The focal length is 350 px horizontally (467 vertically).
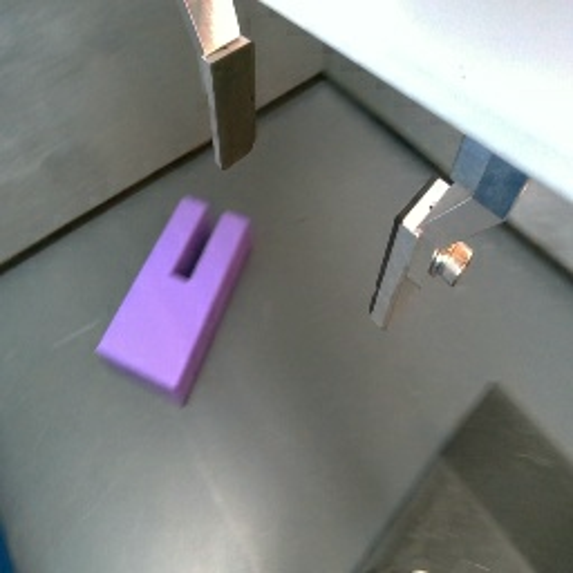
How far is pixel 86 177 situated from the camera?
260 mm

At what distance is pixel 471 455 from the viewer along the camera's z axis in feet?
0.579

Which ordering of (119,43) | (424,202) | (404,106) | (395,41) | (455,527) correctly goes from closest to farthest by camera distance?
1. (395,41)
2. (424,202)
3. (455,527)
4. (119,43)
5. (404,106)

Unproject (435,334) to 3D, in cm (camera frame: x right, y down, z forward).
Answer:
(10.1, 2.2, 22.7)

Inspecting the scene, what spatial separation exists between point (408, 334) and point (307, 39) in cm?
24.0

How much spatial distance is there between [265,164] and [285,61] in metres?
0.089

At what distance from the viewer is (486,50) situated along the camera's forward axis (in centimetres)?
6.1

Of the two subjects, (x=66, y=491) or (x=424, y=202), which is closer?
(x=424, y=202)

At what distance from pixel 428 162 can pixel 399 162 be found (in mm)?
25

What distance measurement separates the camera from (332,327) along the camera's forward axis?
22.8 centimetres

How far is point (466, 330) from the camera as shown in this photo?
0.749ft

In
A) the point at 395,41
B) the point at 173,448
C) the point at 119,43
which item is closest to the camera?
the point at 395,41

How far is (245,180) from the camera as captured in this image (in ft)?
0.953

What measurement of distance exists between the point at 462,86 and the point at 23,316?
0.872ft

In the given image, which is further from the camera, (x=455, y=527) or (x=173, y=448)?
(x=173, y=448)

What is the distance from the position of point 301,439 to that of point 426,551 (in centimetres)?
7.2

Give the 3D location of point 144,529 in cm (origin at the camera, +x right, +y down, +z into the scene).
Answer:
(-6.8, 9.1, 17.5)

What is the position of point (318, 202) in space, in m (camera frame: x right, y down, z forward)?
(0.031, -0.052, 0.280)

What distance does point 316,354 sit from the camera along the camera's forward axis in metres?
0.219

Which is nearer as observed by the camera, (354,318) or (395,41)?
(395,41)

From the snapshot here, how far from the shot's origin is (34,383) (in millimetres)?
209

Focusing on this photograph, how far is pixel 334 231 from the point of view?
266 mm

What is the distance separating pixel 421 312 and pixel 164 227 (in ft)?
0.628
